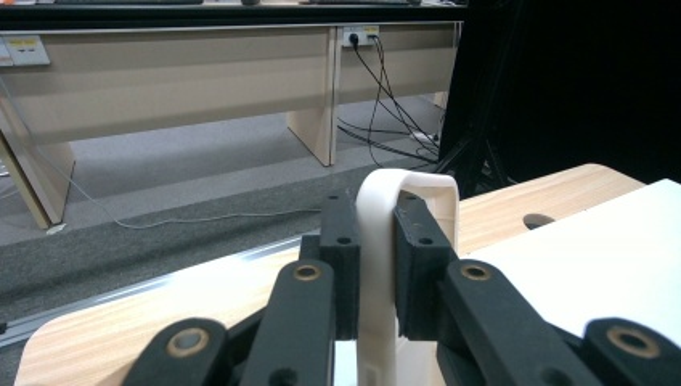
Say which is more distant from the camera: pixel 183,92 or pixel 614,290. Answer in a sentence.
When pixel 183,92 and pixel 614,290 are compared by camera distance, the farther is pixel 183,92.
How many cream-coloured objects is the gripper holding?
One
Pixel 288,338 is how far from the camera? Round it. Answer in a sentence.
The picture puts pixel 288,338 at a depth of 5 cm.
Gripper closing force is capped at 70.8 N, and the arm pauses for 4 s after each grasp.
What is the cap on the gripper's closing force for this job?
The gripper's closing force is capped at 70.8 N.
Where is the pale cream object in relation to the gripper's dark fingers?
Between the two fingers
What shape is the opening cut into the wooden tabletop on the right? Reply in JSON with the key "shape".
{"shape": "round"}
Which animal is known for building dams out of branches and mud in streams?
Beavers are known for building dams out of branches and mud.
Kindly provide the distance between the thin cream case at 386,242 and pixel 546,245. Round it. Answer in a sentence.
Measured point to point, the thin cream case at 386,242 and pixel 546,245 are 37 cm apart.
